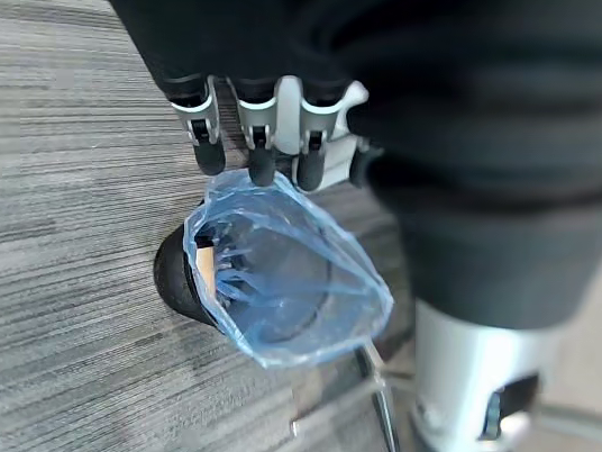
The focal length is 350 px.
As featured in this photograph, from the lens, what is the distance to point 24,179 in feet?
1.788

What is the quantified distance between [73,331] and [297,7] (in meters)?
0.611

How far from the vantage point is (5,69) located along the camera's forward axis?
566 mm

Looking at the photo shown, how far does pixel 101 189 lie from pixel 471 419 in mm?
636

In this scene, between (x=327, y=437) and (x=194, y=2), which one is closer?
(x=194, y=2)

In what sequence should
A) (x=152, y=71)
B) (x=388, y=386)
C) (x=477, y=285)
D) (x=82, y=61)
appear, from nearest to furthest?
(x=477, y=285)
(x=152, y=71)
(x=82, y=61)
(x=388, y=386)

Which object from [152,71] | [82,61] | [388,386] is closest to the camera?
[152,71]

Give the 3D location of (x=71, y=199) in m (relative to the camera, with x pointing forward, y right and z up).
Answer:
(0.571, -0.360, 0.041)

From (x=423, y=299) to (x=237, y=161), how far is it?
0.688m

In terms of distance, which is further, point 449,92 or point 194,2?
point 194,2

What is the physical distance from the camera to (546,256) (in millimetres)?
59

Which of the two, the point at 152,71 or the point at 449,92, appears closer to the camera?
the point at 449,92

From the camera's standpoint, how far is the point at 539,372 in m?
0.079

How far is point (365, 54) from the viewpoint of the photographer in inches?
2.42

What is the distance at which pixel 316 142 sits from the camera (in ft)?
0.542

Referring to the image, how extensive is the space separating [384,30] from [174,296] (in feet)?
1.950

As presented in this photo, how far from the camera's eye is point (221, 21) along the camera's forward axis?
82 mm

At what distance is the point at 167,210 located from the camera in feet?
2.146

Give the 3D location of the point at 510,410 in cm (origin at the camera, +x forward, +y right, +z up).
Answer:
(9.4, 5.8, -5.1)

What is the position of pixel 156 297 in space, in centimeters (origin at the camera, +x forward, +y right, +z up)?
(61.5, -24.8, -12.3)

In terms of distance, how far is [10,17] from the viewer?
58.6cm

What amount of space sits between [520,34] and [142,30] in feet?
0.263

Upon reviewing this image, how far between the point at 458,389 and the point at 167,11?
0.117m
